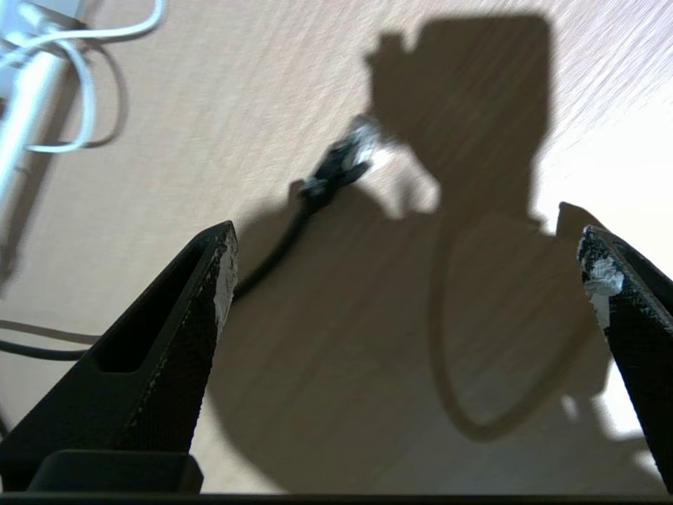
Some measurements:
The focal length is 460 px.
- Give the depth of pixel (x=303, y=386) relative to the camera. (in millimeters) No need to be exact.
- That's 216 mm.
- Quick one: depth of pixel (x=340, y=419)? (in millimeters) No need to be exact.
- Depth: 209 mm.
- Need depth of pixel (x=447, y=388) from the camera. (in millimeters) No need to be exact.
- Looks like 184 mm.
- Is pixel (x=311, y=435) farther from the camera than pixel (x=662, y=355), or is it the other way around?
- I'd go with pixel (x=311, y=435).
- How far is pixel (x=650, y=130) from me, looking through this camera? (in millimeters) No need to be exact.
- Roughly 142 mm.
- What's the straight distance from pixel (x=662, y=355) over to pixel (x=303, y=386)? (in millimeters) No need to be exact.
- Around 165 mm, point to point.
